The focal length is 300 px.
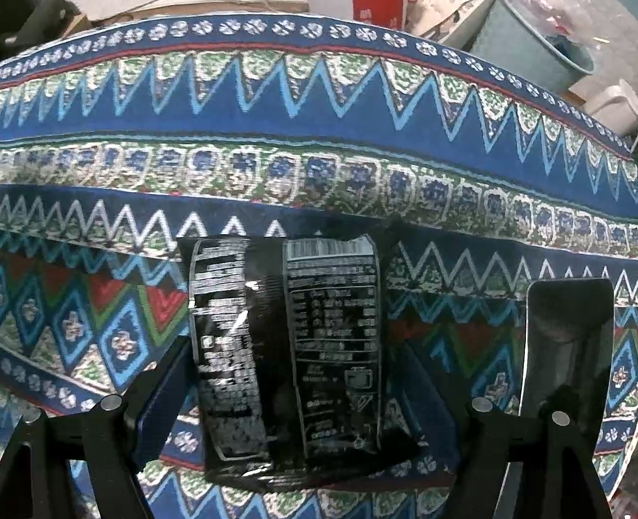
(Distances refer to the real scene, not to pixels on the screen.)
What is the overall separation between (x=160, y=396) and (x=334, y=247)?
7.2 cm

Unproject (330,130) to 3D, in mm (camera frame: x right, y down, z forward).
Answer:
(5, -56, 124)

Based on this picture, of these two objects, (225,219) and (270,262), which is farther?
(225,219)

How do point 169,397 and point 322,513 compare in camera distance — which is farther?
point 322,513

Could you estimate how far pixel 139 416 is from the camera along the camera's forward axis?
62 mm

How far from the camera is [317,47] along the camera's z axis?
119 millimetres

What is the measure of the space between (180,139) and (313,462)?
0.491 ft

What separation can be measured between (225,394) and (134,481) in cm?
5.1

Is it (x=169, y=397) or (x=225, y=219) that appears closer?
(x=169, y=397)

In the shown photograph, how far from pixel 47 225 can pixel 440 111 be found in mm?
210

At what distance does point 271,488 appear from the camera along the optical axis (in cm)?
9.5

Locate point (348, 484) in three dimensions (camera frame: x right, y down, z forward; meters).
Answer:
(0.016, 0.104, 0.113)

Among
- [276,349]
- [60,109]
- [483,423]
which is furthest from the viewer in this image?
[60,109]

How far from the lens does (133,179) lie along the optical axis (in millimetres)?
122

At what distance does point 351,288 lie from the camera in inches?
3.72

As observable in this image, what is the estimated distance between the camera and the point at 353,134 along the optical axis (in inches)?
4.89

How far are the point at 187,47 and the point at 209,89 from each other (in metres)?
0.031

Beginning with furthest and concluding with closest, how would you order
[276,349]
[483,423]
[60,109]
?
[60,109]
[276,349]
[483,423]

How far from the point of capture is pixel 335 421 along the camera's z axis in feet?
0.316

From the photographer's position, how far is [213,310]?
0.313ft

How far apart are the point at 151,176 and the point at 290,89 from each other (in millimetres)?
76

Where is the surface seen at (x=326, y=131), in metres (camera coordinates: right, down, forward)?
(0.004, -0.055, 0.124)

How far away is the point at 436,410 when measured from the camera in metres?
0.076
